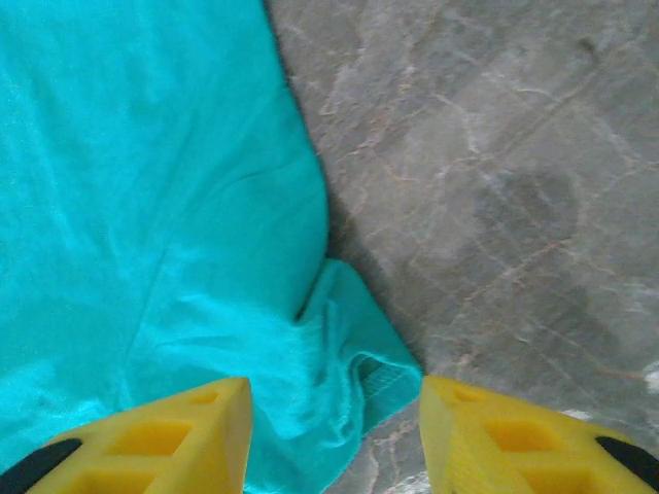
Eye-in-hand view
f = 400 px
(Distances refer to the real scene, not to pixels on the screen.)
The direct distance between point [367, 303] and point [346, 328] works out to 1.2 cm.
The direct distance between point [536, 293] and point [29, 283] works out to 27.2 cm.
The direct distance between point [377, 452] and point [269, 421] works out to 4.6 cm.
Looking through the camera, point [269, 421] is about 16.9 cm away.
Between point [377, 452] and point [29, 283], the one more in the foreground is point [377, 452].
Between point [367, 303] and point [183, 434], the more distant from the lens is point [367, 303].
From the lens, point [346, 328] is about 15.3 cm away.
